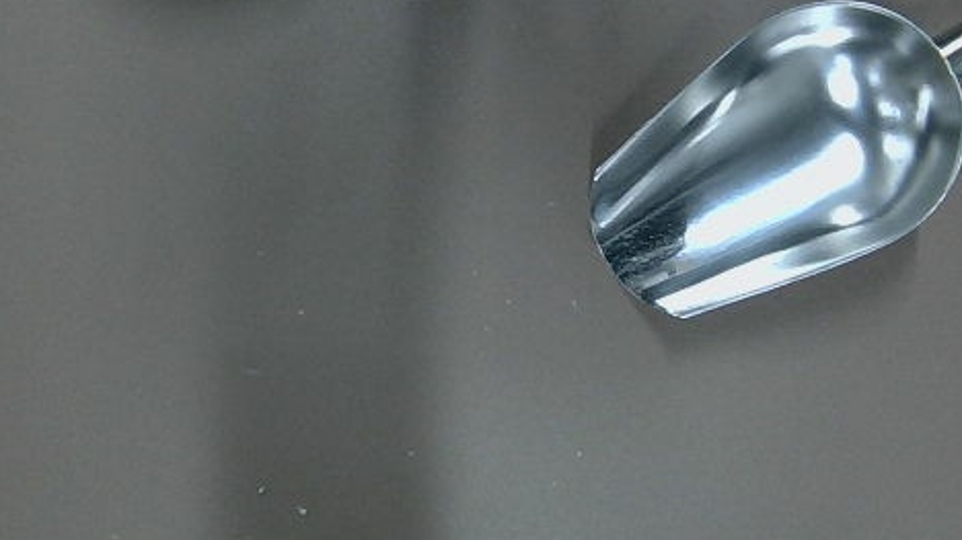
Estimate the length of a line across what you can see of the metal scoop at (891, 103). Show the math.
Real span: about 8.5 cm
Endpoints: (851, 3), (933, 207)
Apparent span = sqrt((933 - 851)^2 + (207 - 3)^2) = 220 px
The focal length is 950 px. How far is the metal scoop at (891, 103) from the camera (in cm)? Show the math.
Distance from the camera = focal length * real span / apparent span = 950 * 8.5 / 220 = 36.7 cm
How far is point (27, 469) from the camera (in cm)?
39.8
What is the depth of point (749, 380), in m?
0.40
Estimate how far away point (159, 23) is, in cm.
40.5
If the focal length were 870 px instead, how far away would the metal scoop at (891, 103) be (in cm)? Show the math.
Distance from the camera = focal length * real span / apparent span = 870 * 8.5 / 220 = 33.6 cm
